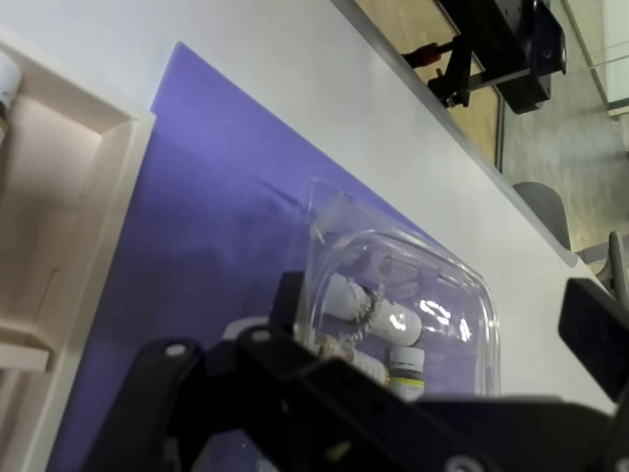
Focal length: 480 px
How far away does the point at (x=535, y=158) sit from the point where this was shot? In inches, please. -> About 119.0 inches.
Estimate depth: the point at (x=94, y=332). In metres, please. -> About 0.182 metres.
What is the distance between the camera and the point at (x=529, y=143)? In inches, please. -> About 115.8 inches.
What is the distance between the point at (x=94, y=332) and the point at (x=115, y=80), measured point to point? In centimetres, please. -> About 10.0 centimetres.
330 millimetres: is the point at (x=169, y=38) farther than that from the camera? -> Nope.
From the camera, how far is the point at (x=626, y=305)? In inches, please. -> About 45.5 inches.
